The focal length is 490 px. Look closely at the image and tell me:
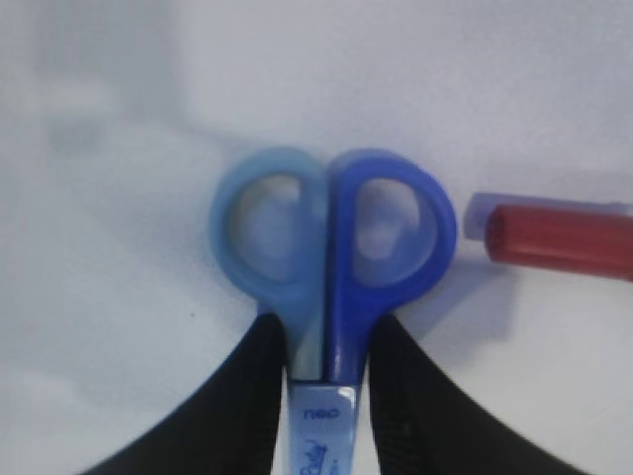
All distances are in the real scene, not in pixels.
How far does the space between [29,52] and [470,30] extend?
0.085 meters

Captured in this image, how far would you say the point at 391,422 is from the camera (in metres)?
0.094

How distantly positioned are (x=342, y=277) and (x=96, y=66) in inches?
2.58

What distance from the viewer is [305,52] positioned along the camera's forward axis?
9.5 centimetres

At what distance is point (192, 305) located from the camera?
11.6cm

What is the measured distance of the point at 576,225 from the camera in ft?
0.323

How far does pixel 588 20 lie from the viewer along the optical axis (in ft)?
0.306

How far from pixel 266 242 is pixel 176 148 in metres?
0.028

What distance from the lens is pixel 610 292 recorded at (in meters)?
0.115

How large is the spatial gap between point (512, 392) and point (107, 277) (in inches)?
4.11

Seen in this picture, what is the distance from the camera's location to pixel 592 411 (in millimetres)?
128

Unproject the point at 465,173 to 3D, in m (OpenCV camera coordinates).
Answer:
(0.032, -0.010, 0.104)

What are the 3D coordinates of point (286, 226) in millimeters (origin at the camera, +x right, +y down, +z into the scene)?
(-7, 1, 106)

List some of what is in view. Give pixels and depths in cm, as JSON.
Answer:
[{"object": "red glue pen", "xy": [559, 238], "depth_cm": 9.7}]

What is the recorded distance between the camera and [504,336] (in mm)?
120
